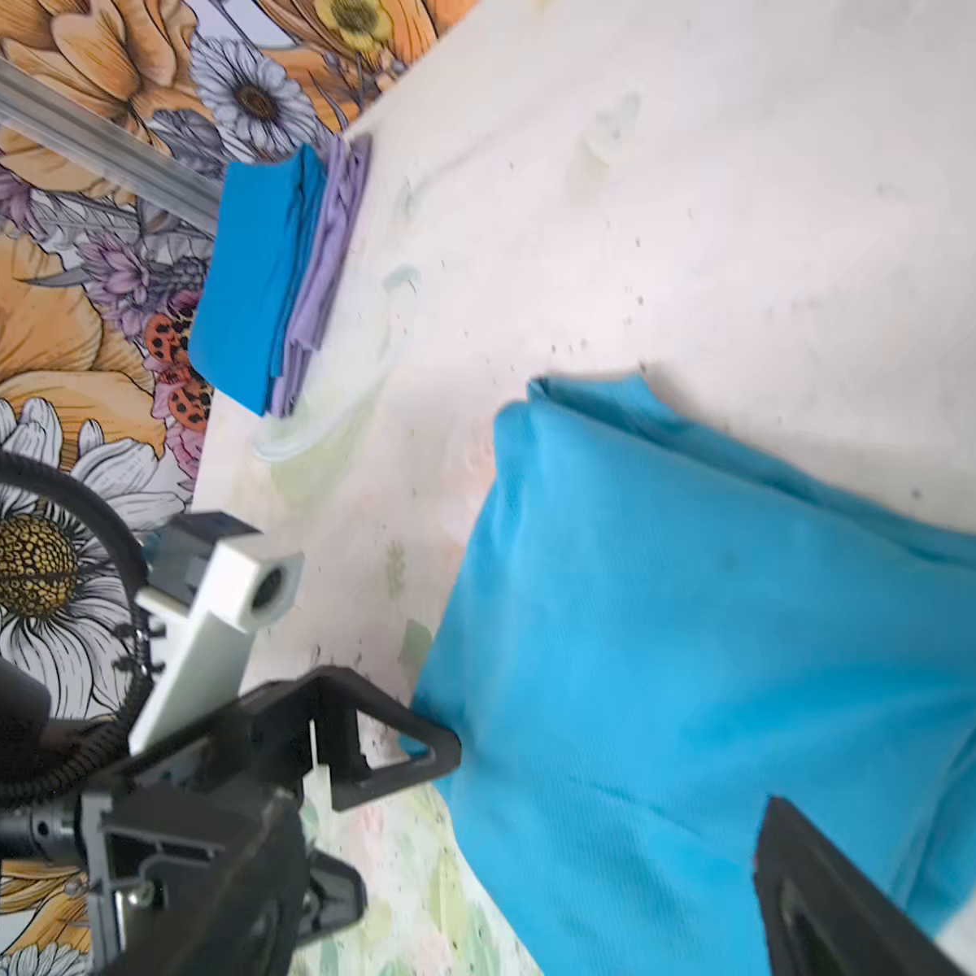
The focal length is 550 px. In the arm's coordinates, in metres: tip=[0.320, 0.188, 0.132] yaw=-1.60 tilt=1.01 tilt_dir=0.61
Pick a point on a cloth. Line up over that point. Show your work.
Cloth: at (709, 638)
Going straight down, the gripper lands at: (755, 762)
Offset right in the picture ≈ -0.006 m
Offset up in the picture ≈ 0.034 m
Picture right, in the arm's axes = (cos(yaw), sin(yaw)) = (cos(-1.60), sin(-1.60)) = (-0.029, -1.000)
Picture up, in the arm's axes = (-sin(yaw), cos(yaw)) = (1.000, -0.029)
Move = offset right × picture right + offset up × picture up = -0.006 × (-0.029, -1.000) + 0.034 × (1.000, -0.029) = (0.034, 0.005) m
Goal = tip + move = (0.320, 0.188) + (0.034, 0.005) = (0.354, 0.193) m
Distance to move = √(0.034² + 0.005²) = 0.034 m
Already lined up (within 0.02 m)? 0.034 ≥ 0.02, so no
